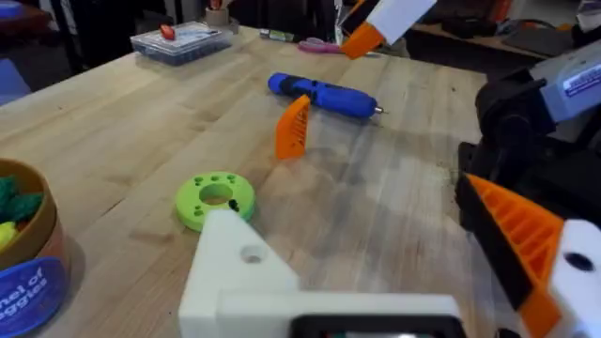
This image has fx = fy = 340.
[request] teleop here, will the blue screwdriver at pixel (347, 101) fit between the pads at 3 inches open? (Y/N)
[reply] Y
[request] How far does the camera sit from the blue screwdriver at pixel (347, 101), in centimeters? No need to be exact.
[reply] Estimated at 59 centimeters.
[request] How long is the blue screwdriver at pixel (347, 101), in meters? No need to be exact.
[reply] around 0.22 meters
